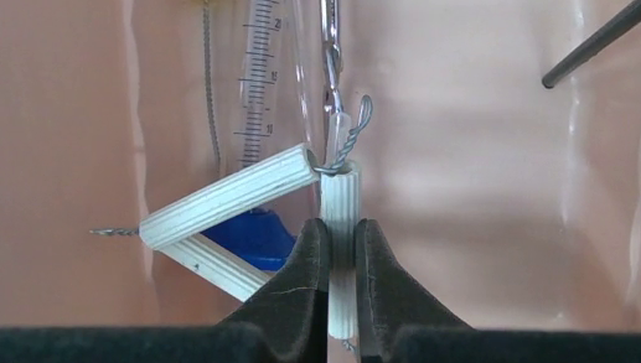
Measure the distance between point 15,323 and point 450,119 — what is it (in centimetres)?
16.8

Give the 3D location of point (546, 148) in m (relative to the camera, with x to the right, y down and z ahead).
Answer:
(0.095, -0.014, 0.221)

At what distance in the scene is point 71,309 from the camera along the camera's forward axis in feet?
0.513

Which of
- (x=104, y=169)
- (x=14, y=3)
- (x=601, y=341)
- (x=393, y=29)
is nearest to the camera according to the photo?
(x=601, y=341)

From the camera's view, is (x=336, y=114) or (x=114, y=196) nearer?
(x=114, y=196)

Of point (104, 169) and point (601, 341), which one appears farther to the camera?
point (104, 169)

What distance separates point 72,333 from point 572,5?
8.83 inches

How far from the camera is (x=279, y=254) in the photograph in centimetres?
19.8

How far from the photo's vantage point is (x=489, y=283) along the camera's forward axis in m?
0.235

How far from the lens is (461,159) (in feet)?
0.743

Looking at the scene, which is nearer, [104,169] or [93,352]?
[93,352]

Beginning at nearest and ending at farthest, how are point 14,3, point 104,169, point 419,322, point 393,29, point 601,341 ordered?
1. point 601,341
2. point 419,322
3. point 14,3
4. point 104,169
5. point 393,29

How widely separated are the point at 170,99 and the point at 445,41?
11.2 cm

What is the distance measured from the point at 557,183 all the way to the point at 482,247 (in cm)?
4.2

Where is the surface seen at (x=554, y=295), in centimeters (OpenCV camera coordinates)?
(10.3, 5.0, 23.2)

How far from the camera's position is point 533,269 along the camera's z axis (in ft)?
0.758

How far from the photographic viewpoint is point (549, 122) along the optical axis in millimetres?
219

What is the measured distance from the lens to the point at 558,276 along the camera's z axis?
0.230 meters

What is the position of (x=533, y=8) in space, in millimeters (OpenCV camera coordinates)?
(86, -70, 212)

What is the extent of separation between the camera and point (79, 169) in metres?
0.160

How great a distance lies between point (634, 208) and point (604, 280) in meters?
0.036

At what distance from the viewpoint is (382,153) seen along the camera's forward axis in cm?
22.9

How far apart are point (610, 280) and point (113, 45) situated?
20.5 cm
